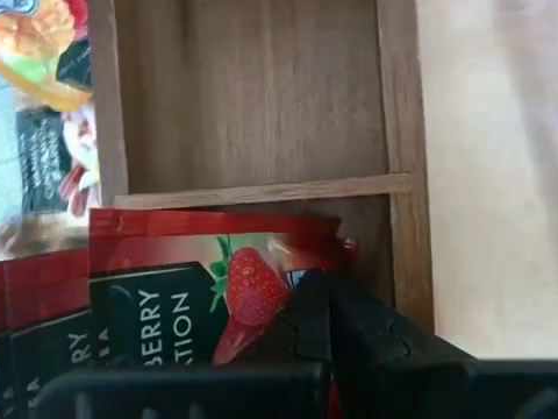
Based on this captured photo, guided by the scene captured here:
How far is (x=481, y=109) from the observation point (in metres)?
0.11

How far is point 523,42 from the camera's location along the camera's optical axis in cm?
10.7

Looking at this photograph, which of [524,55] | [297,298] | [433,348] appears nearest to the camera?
[433,348]

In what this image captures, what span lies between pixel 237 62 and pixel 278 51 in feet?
0.05

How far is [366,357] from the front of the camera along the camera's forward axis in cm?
6.5

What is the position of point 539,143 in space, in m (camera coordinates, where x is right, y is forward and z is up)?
(0.076, 0.108, 0.019)

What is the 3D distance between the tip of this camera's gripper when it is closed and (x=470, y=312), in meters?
0.05

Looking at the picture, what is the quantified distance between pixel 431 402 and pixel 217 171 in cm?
10.1

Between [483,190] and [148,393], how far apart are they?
111mm

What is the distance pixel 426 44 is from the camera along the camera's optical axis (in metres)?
0.12

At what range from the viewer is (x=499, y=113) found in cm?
11.1

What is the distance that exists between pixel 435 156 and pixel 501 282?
4.4cm

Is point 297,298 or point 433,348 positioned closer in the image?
point 433,348

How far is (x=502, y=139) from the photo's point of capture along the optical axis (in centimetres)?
11.1

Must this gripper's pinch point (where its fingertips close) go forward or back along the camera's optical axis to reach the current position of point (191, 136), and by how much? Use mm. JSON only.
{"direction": "forward", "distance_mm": 21}

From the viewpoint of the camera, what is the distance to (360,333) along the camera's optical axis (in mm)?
68

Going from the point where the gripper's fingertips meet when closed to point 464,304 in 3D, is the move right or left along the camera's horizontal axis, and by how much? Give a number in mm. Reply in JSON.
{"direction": "right", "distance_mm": 46}

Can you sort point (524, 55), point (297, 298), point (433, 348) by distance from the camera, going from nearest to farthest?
point (433, 348), point (297, 298), point (524, 55)

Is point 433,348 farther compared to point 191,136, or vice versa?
point 191,136

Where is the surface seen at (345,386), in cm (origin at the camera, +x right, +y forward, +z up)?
(1.5, 8.1, -3.9)

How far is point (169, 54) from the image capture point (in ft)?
0.42

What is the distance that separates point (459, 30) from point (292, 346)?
105mm

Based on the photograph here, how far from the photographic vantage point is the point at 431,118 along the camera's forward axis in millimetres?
117

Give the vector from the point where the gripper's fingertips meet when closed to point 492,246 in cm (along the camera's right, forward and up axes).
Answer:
(5.3, 0.5, 0.9)

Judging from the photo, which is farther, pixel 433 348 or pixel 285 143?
pixel 285 143

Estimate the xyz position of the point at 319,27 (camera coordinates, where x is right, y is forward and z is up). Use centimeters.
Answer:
(1.3, 11.8, 5.7)

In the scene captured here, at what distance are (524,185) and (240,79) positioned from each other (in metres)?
0.10
